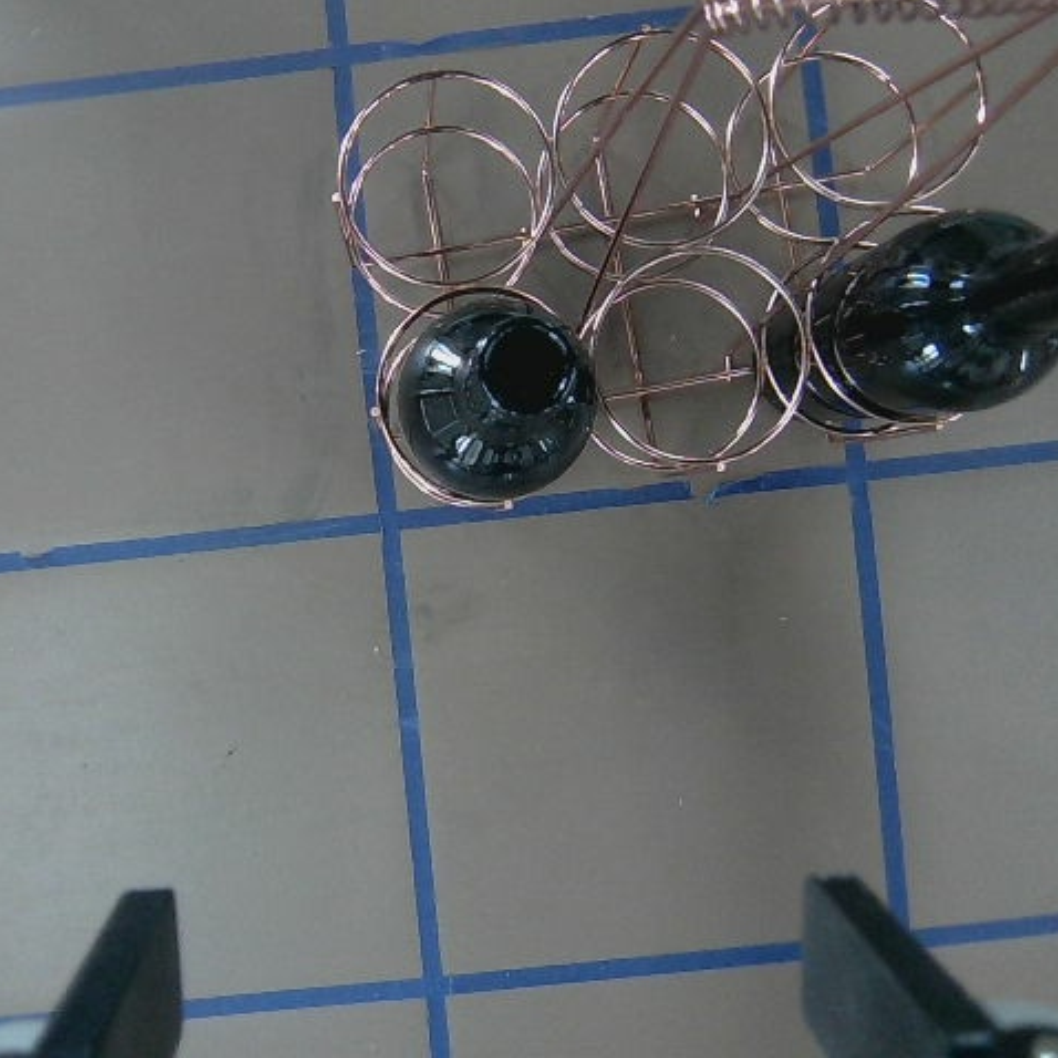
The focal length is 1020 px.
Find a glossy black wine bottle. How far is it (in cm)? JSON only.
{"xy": [950, 317], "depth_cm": 34.5}
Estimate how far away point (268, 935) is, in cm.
52.6
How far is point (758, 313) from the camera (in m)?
0.517
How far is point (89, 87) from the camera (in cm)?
52.4
